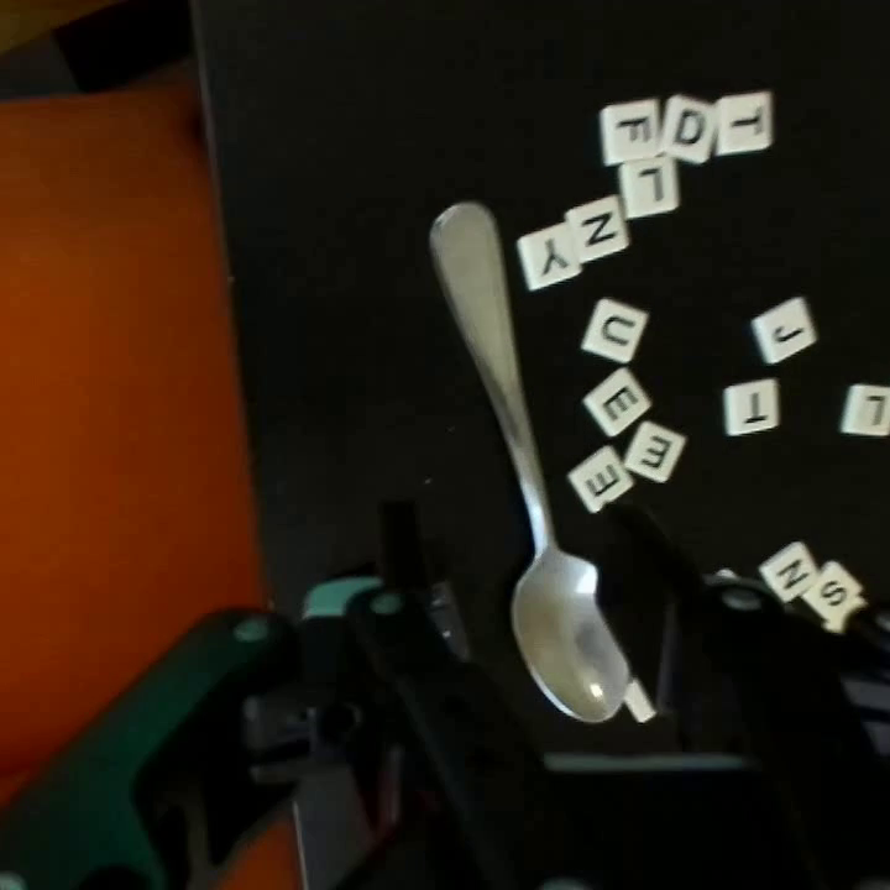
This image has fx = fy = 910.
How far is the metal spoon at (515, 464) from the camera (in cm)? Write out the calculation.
Actual size ≈ 19.5 cm
Opposite edges: (440, 216), (593, 722)
Size in the image = sqrt((593 - 440)^2 + (722 - 216)^2) = 529 px
Depth = focal length * actual size / size in the image = 910 * 19.5 / 529 = 33.5 cm
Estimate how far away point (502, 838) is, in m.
0.07
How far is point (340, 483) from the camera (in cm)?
32.6
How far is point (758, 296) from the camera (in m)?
0.34
